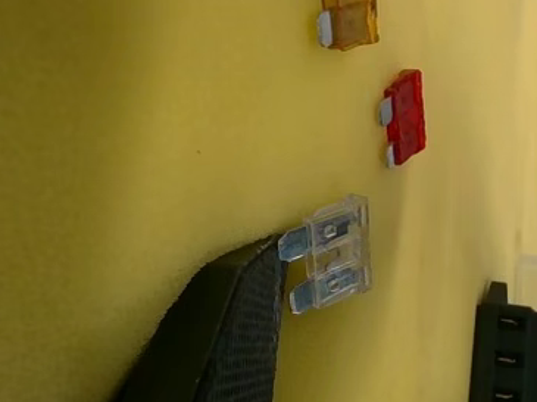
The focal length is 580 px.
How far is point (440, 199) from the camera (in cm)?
17.5
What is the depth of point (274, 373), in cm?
8.8
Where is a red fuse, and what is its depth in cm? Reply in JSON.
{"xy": [403, 117], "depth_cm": 13.0}
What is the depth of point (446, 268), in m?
0.18
